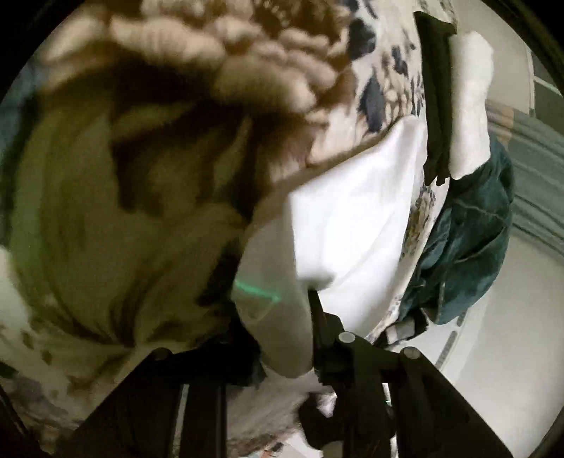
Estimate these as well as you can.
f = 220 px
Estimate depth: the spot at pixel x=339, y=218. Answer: Relative to the camera, the spot at pixel x=339, y=218 sits at a depth of 0.115 metres.
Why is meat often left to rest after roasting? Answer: Resting helps the meat keep more of its juices when it is cut.
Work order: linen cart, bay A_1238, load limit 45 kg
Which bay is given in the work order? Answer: Bay A_1238
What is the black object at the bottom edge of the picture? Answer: It is the gripper, with black jaws.
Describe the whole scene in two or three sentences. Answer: A black gripper is holding a piece of white cloth over a surface covered in flower-patterned fabric. A fluffy brown blanket or similar soft fabric fills much of the left side. Other fabric items, including a dark teal one and a rolled white one, lie toward the right.
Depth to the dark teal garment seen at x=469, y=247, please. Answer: Measured from the camera, the dark teal garment seen at x=469, y=247 is 0.505 metres away.
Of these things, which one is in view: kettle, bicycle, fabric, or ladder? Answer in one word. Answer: Fabric
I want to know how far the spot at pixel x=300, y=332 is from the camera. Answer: In this image, the depth of the spot at pixel x=300, y=332 is roughly 0.078 metres.
